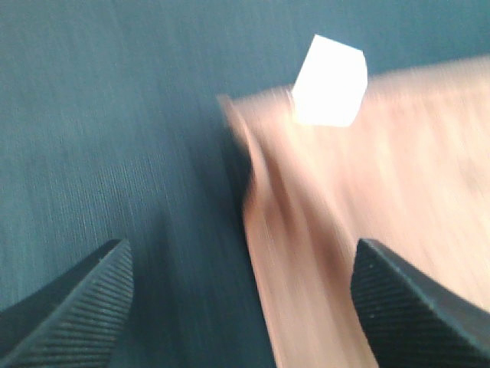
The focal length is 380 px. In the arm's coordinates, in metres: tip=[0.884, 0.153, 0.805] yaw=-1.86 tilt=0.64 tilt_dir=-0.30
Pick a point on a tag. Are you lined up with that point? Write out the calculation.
Tag: at (328, 81)
Spot straight below the gripper: (239, 269)
Gap right in the picture ≈ 0.050 m
Gap up in the picture ≈ 0.106 m
Picture right, in the arm's axes = (cos(yaw), sin(yaw)) = (cos(-1.86), sin(-1.86)) = (-0.285, -0.958)
Picture up, in the arm's axes = (-sin(yaw), cos(yaw)) = (0.958, -0.285)
Move = gap right × picture right + gap up × picture up = 0.050 × (-0.285, -0.958) + 0.106 × (0.958, -0.285) = (0.087, -0.078) m
Goal = tip + move = (0.884, 0.153) + (0.087, -0.078) = (0.971, 0.075) m
Distance to move = √(0.087² + (-0.078)²) = 0.117 m
Lined up (within 0.02 m)? 0.117 ≥ 0.02, so no
